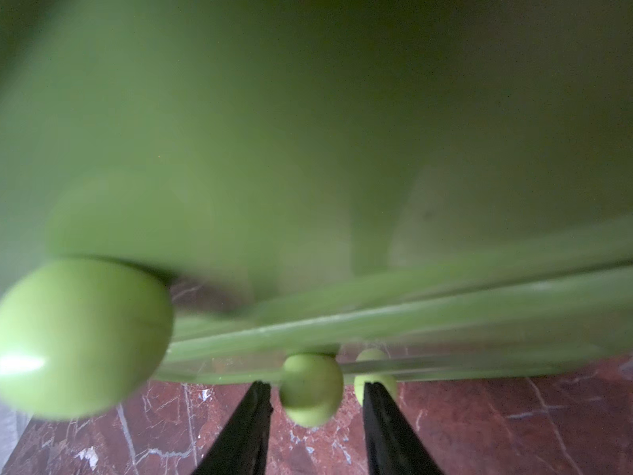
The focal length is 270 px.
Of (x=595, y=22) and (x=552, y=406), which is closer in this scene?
(x=595, y=22)

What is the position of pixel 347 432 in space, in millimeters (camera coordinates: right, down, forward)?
(21, 128, 187)

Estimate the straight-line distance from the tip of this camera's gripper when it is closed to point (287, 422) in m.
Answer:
0.146

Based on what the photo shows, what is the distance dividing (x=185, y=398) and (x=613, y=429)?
0.326 meters

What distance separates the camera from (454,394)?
16.6 cm

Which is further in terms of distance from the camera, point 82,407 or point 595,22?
point 82,407

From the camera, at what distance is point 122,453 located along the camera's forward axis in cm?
28.7

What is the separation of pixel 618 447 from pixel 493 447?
5.2cm

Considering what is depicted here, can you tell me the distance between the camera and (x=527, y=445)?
14.2cm

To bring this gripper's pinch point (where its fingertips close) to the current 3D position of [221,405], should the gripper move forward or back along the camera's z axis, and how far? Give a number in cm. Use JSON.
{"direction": "forward", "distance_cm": 15.5}

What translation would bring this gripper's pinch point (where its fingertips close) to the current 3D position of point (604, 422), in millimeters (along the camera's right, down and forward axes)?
(143, 34, 38)

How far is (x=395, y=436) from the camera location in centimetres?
6.7

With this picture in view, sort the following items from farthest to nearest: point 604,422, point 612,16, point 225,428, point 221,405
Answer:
point 221,405 > point 604,422 > point 225,428 > point 612,16

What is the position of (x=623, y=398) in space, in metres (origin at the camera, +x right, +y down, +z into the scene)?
(0.153, 0.074, 0.133)

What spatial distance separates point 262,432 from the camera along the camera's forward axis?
8.3 centimetres

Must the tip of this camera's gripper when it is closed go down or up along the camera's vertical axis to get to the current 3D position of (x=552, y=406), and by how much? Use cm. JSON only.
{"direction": "down", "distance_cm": 3.4}

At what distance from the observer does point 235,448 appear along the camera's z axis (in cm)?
6.4

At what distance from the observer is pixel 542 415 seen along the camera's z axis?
0.472 feet

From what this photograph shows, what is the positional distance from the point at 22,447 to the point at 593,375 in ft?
2.242

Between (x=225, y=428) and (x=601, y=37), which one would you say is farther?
(x=225, y=428)

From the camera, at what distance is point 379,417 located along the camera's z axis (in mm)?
74

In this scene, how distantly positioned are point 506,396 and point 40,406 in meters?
0.200

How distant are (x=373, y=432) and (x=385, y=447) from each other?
0.015m

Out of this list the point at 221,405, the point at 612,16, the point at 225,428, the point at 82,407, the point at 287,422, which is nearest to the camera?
the point at 612,16

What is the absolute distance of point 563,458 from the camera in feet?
0.439

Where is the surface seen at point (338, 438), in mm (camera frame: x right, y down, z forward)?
(15, 132, 188)

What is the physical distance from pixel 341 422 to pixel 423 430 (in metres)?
0.057
